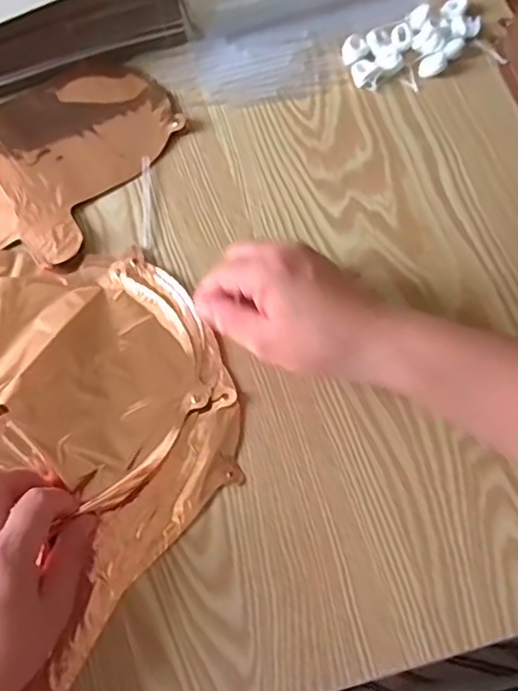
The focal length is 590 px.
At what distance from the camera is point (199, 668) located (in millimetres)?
342

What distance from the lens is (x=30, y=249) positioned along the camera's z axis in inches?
16.94

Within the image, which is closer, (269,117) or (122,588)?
(122,588)

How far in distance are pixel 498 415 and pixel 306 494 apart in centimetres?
12.5

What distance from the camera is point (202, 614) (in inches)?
13.87

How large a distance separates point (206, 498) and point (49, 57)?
0.381 m

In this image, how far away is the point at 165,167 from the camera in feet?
1.531

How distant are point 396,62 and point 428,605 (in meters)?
0.417

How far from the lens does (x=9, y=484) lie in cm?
33.4

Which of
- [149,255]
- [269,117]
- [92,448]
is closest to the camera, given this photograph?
[92,448]

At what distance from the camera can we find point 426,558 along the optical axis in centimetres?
37.6

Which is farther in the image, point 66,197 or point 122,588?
point 66,197

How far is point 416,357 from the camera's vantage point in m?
0.333

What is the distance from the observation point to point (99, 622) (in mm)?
346

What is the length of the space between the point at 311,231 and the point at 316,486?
7.49 inches

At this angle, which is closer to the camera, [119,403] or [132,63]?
[119,403]

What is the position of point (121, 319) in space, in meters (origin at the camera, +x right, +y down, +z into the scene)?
(-0.099, -0.018, 0.413)

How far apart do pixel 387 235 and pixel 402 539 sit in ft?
0.721

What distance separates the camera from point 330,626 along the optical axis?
356mm

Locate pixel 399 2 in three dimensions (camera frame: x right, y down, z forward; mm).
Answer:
(116, -290, 531)

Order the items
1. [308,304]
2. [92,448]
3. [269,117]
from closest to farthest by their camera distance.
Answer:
[308,304] → [92,448] → [269,117]

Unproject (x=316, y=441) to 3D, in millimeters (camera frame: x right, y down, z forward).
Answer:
(37, 65, 398)

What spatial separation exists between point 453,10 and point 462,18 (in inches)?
0.53
